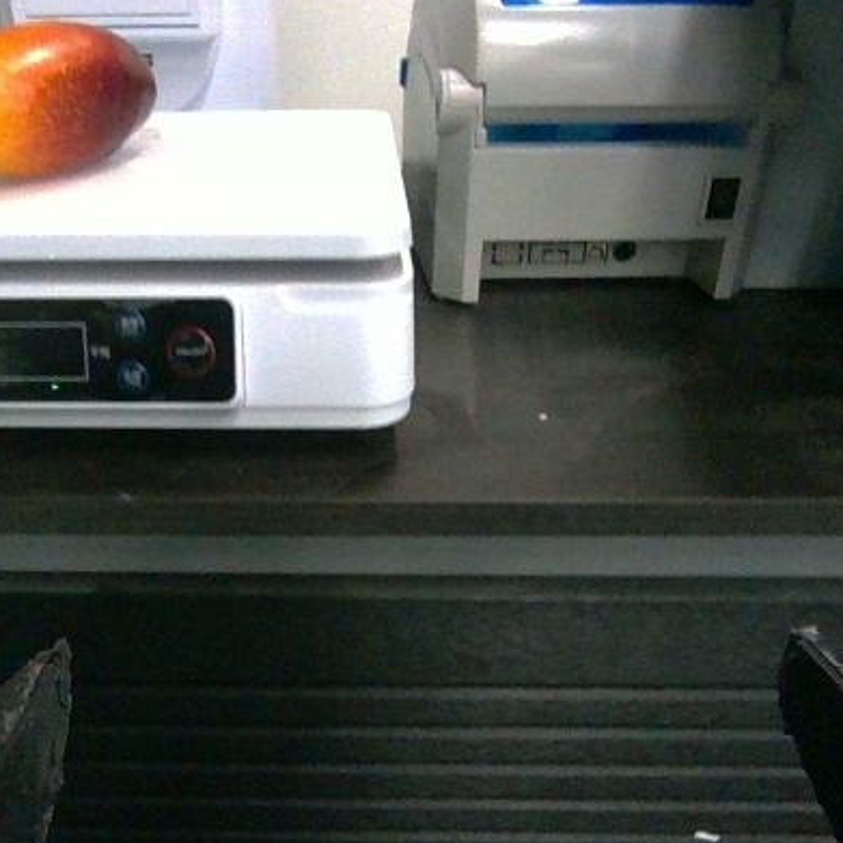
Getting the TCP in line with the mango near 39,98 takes 128 millimeters left and 30 millimeters up.
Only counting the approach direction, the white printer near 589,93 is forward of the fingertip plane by 390 millimeters.
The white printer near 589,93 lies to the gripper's right.
